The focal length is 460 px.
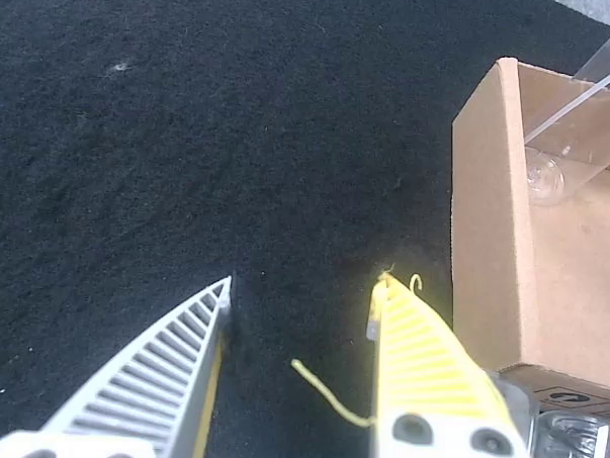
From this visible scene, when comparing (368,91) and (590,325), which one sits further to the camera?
(368,91)

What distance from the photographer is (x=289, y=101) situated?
0.272 meters

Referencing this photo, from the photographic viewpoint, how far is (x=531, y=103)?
261 millimetres

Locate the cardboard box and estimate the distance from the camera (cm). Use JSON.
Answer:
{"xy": [487, 211], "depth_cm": 20.8}

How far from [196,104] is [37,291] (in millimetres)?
128

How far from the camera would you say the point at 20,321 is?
0.181 metres

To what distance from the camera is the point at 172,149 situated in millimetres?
238

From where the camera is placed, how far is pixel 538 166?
27.3cm

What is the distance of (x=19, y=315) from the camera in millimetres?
182

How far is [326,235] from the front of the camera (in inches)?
9.02

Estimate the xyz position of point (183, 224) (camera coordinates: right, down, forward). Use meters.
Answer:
(-0.058, -0.002, 0.217)

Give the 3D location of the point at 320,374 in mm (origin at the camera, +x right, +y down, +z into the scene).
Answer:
(6, 61, 194)

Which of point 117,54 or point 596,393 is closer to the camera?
point 596,393

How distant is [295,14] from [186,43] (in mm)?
82

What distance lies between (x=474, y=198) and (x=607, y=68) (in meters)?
0.079

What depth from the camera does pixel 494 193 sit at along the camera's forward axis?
20.7 centimetres

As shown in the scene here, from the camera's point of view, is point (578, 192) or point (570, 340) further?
point (578, 192)

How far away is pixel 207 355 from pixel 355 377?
0.102m
